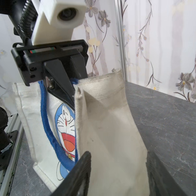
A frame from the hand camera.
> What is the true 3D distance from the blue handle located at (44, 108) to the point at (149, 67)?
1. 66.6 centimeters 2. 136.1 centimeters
1
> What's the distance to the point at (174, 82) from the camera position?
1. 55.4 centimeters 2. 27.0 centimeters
1
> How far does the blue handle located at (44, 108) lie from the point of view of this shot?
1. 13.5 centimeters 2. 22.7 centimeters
2
